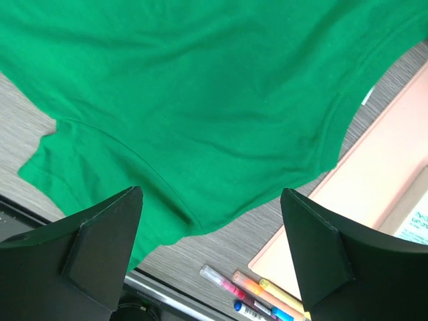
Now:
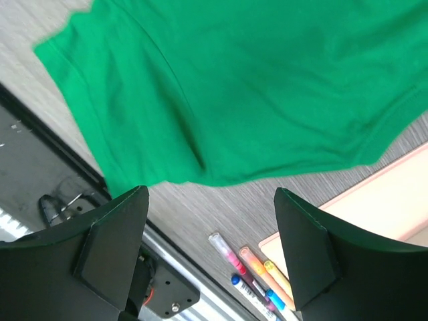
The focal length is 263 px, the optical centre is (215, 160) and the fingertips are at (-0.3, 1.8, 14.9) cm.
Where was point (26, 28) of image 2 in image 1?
[7, 163]
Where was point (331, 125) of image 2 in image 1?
[284, 148]
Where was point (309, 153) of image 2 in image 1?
[276, 177]
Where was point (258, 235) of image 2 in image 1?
[244, 257]
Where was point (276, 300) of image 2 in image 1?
[283, 316]
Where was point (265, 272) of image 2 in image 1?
[262, 291]
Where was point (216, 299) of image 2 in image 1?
out of view
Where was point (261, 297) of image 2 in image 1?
[267, 317]
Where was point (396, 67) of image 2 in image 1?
[313, 87]
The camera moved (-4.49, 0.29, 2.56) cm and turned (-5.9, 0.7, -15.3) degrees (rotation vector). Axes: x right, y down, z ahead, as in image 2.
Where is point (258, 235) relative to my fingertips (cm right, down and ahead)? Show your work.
In image 1: (244, 257)
Lens distortion: small
Corrected for the turn = (244, 257) rotated by (5.9, -0.7, 15.3) degrees = (218, 231)
Shift in x = 218 − 258 = -40 px
Pixels from centre = 218 − 215 = 3 px
Depth = (focal length × move right − pixels from centre × move ahead) ÷ shift = (263 × (-4.49) − 3 × 2.56) ÷ (-40) = (-1180.87 − 7.68) ÷ (-40) = -1188.55 ÷ (-40) = 29.7 cm
Right of the camera = (x − centre x) × depth ÷ focal length = (258 − 215) × 29.7 ÷ 263 = 4.9 cm
Down from the camera = (y − centre y) × depth ÷ focal length = (235 − 160) × 29.7 ÷ 263 = 8.5 cm
Offset = (right, down, depth) − fingertips = (4.9, 8.5, 29.7) − (-0.3, 1.8, 14.9) = (5.2, 6.7, 14.8) cm
Is that point where the fingertips would close? no
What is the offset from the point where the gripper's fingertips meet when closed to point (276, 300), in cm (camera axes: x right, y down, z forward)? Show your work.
In image 1: (283, 316)
Lens distortion: small
Corrected for the turn = (283, 316) rotated by (5.9, -0.7, 15.3) degrees = (238, 292)
Shift in x = 238 − 276 = -38 px
Pixels from centre = 238 − 215 = 23 px
Depth = (focal length × move right − pixels from centre × move ahead) ÷ shift = (263 × (-4.49) − 23 × 2.56) ÷ (-38) = (-1180.87 − 58.88) ÷ (-38) = -1239.75 ÷ (-38) = 32.6 cm
Right of the camera ≈ 7.7 cm
Down from the camera ≈ 17.6 cm
Offset = (right, down, depth) − fingertips = (7.7, 17.6, 32.6) − (-0.3, 1.8, 14.9) = (8.0, 15.8, 17.7) cm
Is that point where the fingertips would close? no
